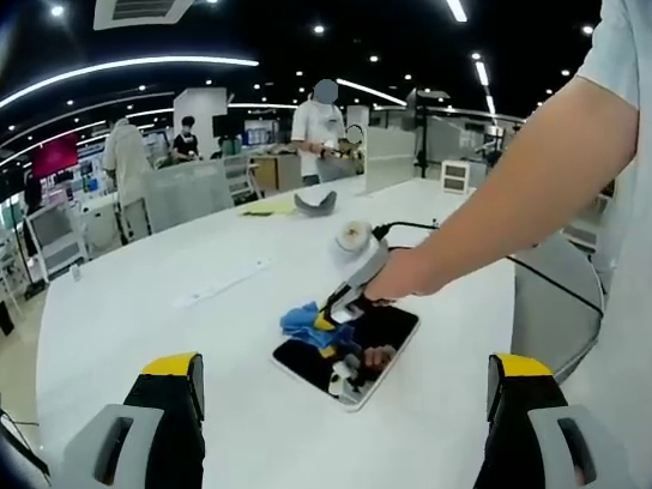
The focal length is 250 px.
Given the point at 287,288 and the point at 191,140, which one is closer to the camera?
the point at 287,288

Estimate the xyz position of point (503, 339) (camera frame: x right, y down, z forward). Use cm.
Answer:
(32.2, 17.5, 35.7)

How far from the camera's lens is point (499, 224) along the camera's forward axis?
19.0 cm

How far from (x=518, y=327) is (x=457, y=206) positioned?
2.924 feet

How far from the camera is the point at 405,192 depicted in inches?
56.84

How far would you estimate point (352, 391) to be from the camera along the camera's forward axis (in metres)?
0.305

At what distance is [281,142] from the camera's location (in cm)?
570.3

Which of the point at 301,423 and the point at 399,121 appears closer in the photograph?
the point at 301,423

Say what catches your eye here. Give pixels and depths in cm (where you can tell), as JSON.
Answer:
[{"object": "blue cloth", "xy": [301, 319], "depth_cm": 41.0}, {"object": "white table", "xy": [181, 312], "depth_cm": 46.3}, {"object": "cable", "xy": [547, 278]}, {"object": "rectangular mirror", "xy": [349, 357]}]

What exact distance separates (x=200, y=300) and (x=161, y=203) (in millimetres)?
717

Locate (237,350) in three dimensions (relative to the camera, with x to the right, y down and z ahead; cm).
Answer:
(-14.8, 17.5, 38.0)

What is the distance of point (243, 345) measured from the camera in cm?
39.2

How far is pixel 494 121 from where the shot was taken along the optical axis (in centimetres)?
464.4

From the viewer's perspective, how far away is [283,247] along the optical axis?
752mm

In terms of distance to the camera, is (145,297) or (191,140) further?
(191,140)

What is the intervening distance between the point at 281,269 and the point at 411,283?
1.334 ft

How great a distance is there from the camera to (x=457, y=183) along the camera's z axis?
144.7 centimetres

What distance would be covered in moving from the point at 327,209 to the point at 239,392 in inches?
32.63
